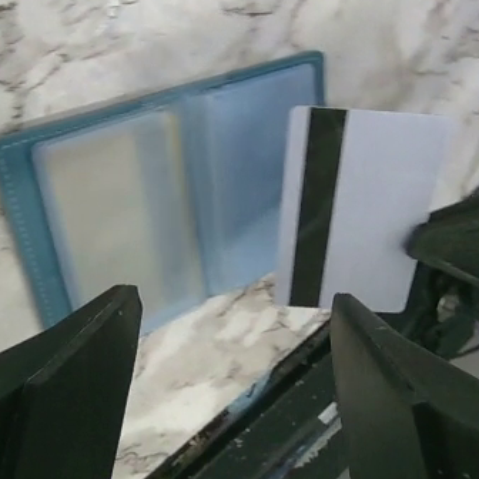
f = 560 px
Operator: In a 1x2 grid whose cells are indexed by decreasing x, which cell contains the small blue card holder at 153,190, column 0 or column 1?
[A] column 0 [B] column 1
Robot: B
Operator: Is the gripper's horizontal pixel coordinate smaller or larger than the striped credit card at 361,168's, when x is measured from the right edge of the camera image?
[A] smaller [B] larger
Robot: B
